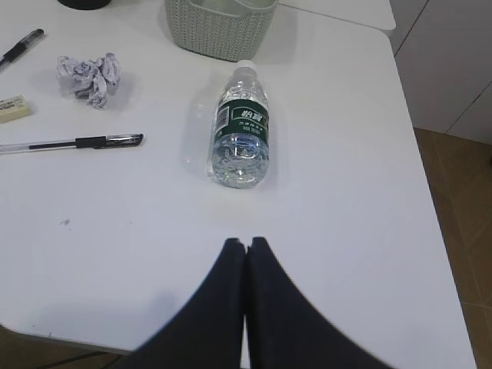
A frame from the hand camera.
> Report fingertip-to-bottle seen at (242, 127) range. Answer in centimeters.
28.0 cm
